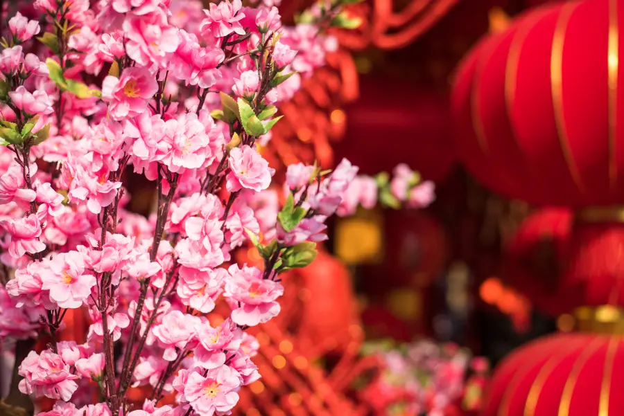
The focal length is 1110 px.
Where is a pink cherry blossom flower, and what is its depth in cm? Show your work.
Position in the image: (252, 295)
Edge pixels: (234, 264), (267, 320)
Apparent size = sqrt((267 - 234)^2 + (320 - 264)^2) = 65 px
Real size: about 3.9 cm
Depth = focal length * real size / apparent size = 1110 * 3.9 / 65 = 66.6 cm
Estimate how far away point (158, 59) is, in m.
0.655
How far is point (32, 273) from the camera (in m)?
0.673
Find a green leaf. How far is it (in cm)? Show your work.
Position in the image: (249, 119)
Edge pixels: (238, 97), (258, 135)
Apparent size = sqrt((258 - 238)^2 + (135 - 97)^2) = 43 px
Real size: about 2.5 cm
Depth = focal length * real size / apparent size = 1110 * 2.5 / 43 = 64.5 cm
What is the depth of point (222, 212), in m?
0.691
